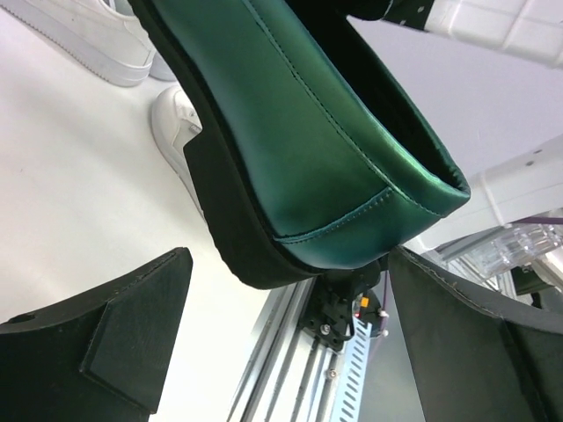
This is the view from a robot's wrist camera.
Input: Find the left/right offset of the white sneaker at (108, 40) relative to the tips of the gripper.
Output: Left: 23 cm.
Input: how much left or right till im lined up with the glossy green shoe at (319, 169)
Output: Right: 1 cm.
Input: Teleop check — nudging the hand 20 cm forward, would it still be short of the white sneaker at (108, 40)?
Output: Yes.
